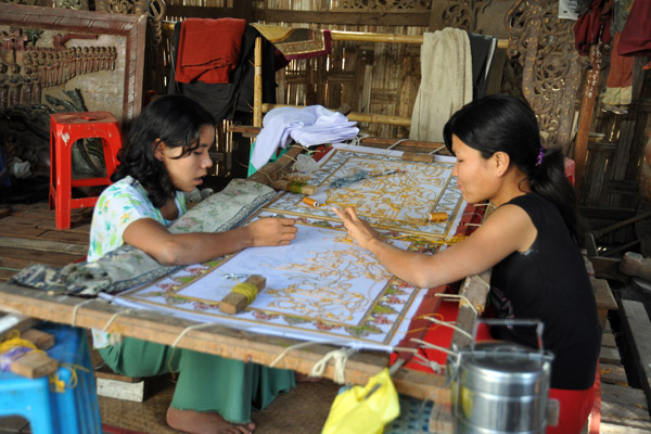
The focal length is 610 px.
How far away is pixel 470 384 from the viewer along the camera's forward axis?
1.31 meters

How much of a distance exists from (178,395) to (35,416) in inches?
33.5

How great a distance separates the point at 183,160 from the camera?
2.38 meters

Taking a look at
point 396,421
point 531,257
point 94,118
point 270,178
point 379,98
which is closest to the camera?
point 396,421

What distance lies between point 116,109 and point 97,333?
398 centimetres

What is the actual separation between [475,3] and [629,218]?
106 inches

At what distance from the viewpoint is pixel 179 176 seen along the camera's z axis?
242cm

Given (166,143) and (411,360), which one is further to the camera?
(166,143)

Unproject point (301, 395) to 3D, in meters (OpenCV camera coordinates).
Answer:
(-0.11, 0.80, 2.74)

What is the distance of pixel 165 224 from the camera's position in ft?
8.15

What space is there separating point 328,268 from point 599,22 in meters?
3.06

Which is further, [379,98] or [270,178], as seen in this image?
[379,98]

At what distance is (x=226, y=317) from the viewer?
5.58ft

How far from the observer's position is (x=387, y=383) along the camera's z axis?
1.38 m

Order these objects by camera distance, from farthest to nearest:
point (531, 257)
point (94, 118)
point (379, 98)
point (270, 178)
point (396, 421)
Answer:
point (379, 98)
point (94, 118)
point (270, 178)
point (531, 257)
point (396, 421)

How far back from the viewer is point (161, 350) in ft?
7.58

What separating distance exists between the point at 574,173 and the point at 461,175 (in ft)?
8.58

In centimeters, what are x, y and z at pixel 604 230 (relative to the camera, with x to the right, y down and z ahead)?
(285, 14, 627)

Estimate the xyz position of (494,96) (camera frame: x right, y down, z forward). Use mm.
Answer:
(606, -434, 2203)

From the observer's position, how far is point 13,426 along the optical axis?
2488 millimetres

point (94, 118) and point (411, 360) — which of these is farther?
point (94, 118)

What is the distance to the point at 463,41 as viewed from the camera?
15.9 ft

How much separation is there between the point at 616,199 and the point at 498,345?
5.74 metres
